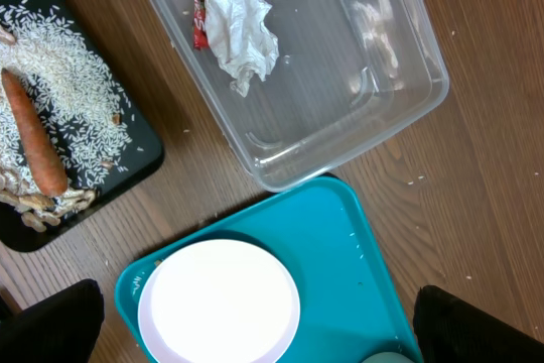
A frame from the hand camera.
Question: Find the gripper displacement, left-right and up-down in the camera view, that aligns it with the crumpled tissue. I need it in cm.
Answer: 1.8 to the left; 6.1 up

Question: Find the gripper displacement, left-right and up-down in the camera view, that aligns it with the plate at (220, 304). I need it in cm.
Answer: 4.7 to the left; 23.0 down

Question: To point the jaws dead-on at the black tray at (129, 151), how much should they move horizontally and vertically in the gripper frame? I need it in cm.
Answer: 13.9 to the left; 5.2 down

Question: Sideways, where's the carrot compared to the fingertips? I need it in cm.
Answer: 22.0 to the left

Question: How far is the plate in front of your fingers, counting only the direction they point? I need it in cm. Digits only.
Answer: 21.6

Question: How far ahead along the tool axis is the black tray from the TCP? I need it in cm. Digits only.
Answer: 25.6

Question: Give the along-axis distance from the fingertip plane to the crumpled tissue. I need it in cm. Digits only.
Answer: 25.5

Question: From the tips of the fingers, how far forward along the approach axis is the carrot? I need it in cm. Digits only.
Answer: 23.4

